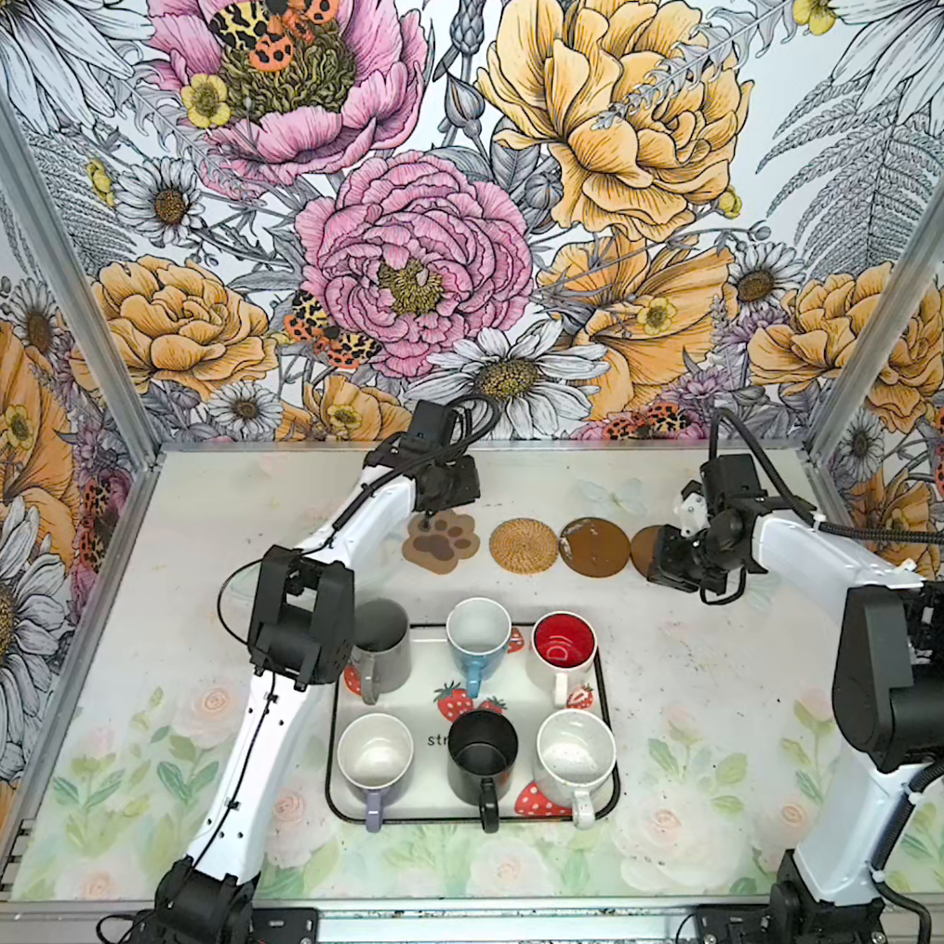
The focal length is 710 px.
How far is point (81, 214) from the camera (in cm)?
96.7
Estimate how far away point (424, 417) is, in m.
0.912
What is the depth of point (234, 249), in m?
1.005
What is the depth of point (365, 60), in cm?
83.6
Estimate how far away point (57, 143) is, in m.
0.894
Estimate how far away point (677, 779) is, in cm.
87.7
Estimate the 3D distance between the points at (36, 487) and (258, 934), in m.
0.636
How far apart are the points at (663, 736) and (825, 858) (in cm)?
28.2
